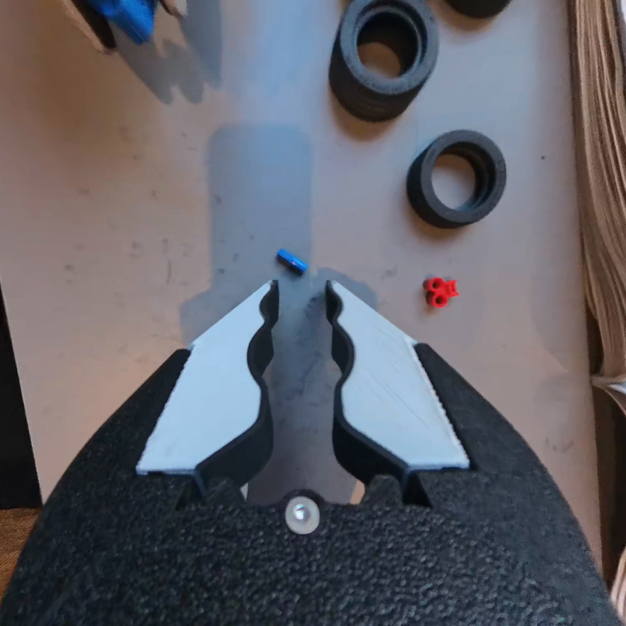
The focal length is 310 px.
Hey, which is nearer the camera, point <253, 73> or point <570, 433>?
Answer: point <253, 73>
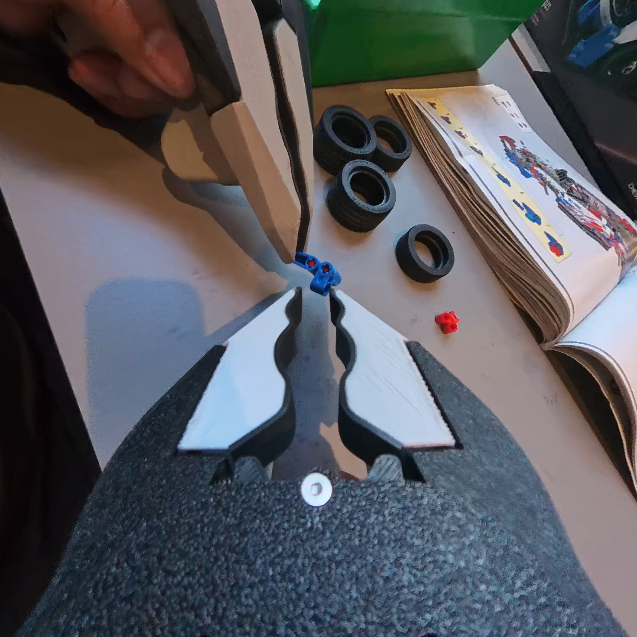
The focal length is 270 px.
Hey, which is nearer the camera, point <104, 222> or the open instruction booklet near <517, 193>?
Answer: point <104, 222>
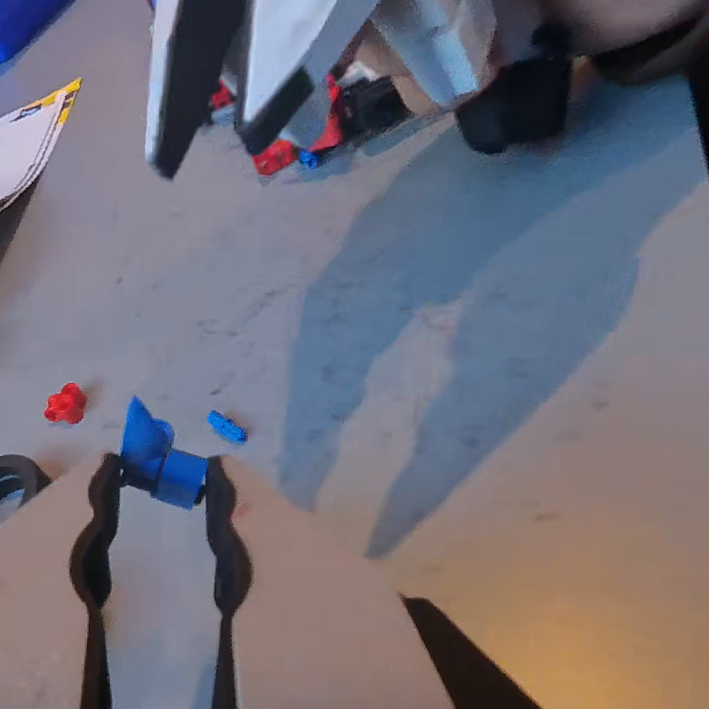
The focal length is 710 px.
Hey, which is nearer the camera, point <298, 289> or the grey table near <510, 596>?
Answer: grey table near <510, 596>
